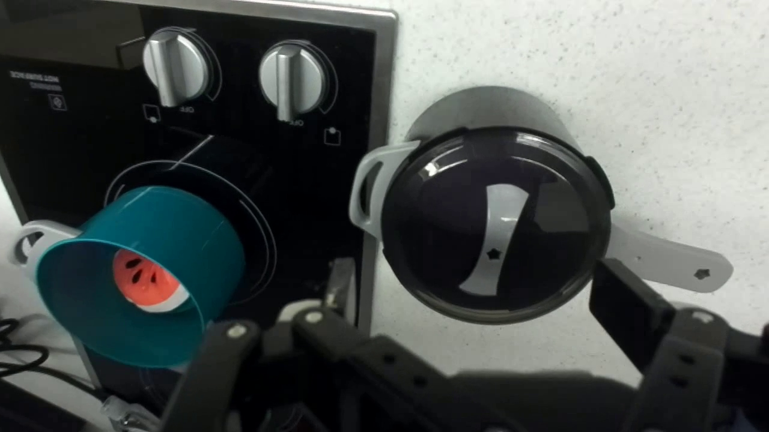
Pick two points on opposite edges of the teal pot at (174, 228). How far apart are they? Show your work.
Physical size ≈ 13.4 cm
Edges: (87, 346), (192, 194)
Size in pixels = √((192 − 87)² + (346 − 194)²) = 185 px
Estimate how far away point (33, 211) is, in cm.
36.2
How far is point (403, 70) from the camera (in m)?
0.267
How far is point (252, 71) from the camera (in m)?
0.275
